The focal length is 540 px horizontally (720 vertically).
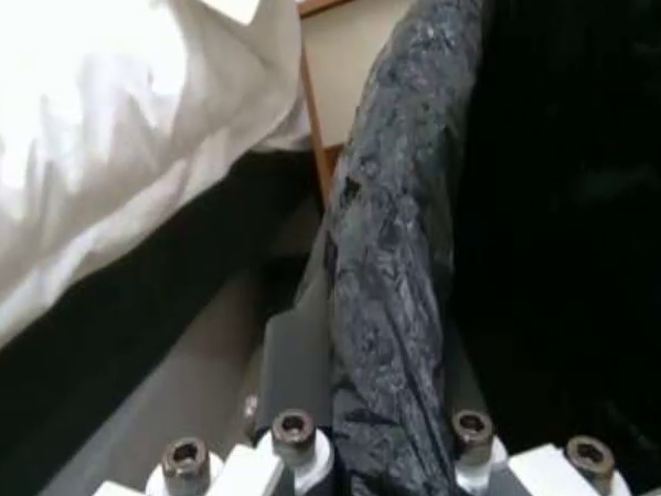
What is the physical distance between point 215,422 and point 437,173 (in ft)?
2.338

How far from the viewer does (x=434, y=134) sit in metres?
0.116

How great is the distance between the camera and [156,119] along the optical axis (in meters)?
0.526

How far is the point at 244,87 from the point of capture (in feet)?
2.230

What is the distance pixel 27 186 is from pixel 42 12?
0.399 ft

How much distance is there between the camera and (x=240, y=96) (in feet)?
2.213

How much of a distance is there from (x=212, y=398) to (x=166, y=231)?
9.67 inches

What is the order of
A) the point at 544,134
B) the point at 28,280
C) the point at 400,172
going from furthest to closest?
1. the point at 28,280
2. the point at 544,134
3. the point at 400,172

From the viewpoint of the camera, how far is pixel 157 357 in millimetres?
602

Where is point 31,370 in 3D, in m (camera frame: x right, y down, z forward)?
(-0.247, 0.076, 0.429)

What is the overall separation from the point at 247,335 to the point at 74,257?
22.29 inches

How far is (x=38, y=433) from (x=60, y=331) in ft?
0.219

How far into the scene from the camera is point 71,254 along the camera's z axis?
43.0cm

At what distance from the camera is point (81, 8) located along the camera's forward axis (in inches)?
18.70

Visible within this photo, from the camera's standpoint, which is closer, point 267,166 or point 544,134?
point 544,134

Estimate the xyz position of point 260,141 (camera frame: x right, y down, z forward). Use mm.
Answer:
(-94, -106, 728)

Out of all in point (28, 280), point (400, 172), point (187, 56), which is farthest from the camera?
point (187, 56)

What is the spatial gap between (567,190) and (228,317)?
0.741 meters

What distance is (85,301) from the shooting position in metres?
0.484

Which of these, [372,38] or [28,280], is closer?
[28,280]

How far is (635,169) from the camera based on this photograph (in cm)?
19.2

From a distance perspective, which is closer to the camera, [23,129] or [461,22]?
[461,22]

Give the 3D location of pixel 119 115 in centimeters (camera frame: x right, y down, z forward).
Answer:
(-18.9, -8.9, 48.1)
